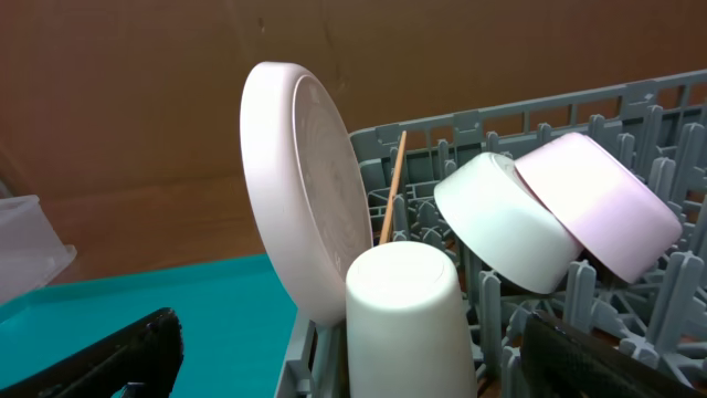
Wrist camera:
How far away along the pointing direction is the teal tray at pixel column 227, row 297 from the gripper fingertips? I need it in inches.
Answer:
9.1 in from the fingertips.
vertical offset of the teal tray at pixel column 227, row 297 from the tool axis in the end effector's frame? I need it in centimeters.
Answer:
Move 18.5 cm down.
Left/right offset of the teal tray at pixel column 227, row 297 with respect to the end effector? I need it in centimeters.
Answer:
Just about 13.3 cm left.
